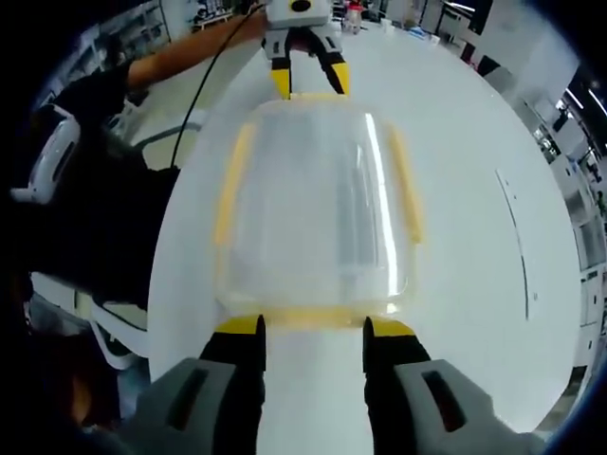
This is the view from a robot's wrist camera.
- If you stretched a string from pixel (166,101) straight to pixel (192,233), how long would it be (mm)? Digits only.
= 2631
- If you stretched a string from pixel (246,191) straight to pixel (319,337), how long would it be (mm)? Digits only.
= 162
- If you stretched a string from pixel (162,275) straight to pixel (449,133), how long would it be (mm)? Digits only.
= 521
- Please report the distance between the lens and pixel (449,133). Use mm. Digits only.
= 292
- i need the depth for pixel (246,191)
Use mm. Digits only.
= 195
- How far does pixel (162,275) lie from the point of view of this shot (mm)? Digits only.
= 185
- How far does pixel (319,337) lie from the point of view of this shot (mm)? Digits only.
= 172
